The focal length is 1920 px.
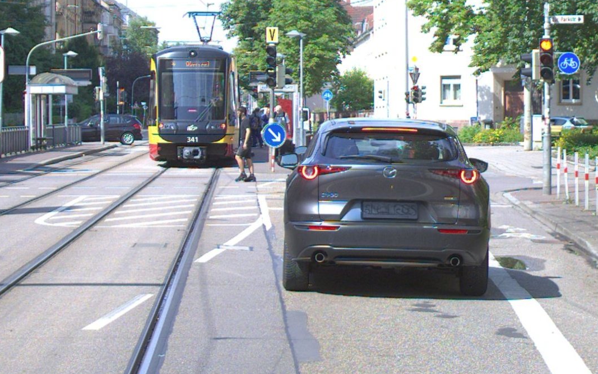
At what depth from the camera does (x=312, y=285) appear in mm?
16566

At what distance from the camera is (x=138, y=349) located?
12.5m

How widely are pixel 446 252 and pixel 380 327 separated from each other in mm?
2065

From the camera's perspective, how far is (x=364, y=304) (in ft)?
52.0

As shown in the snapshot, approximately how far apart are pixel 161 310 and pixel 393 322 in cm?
181

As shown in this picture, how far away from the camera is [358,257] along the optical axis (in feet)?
52.5

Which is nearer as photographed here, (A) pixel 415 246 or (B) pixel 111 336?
(B) pixel 111 336

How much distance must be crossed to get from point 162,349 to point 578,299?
17.4 ft

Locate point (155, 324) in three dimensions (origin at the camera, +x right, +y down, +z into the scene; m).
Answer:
(-1.04, 1.00, 14.01)

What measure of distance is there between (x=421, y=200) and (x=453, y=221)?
12.4 inches

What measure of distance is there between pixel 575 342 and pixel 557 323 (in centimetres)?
130

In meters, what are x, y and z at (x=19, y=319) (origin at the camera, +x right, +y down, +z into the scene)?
(-2.08, 0.98, 14.34)

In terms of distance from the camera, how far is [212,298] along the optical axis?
627 inches

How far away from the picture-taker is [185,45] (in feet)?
186

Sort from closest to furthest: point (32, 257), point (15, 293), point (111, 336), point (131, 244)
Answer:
1. point (111, 336)
2. point (15, 293)
3. point (32, 257)
4. point (131, 244)

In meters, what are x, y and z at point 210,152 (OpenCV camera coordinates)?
(-2.48, -0.97, 53.64)

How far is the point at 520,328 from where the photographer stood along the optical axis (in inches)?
566

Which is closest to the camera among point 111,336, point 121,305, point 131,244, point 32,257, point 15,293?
point 111,336

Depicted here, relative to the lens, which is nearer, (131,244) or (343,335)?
(343,335)

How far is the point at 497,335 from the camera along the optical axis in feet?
45.4

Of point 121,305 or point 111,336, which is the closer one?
point 111,336

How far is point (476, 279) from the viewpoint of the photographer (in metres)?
16.6

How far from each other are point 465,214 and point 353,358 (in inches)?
155
